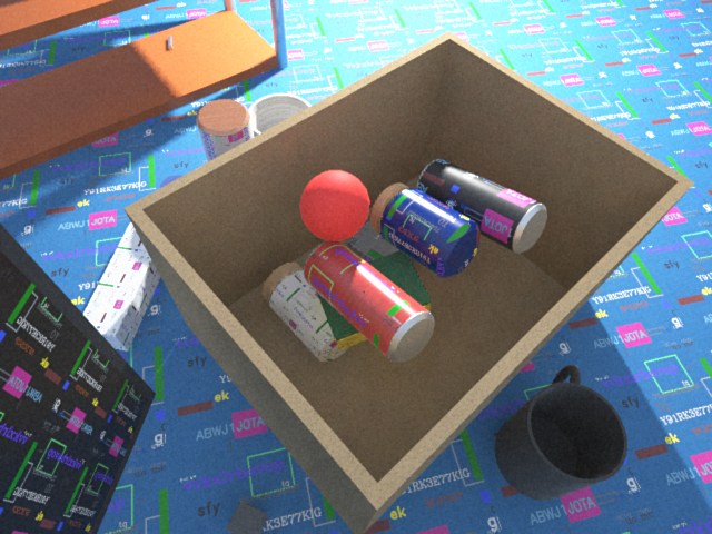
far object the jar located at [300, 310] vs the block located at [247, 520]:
The jar.
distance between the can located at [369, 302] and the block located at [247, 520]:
23.5 centimetres.
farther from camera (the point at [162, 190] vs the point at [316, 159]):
The point at [316, 159].
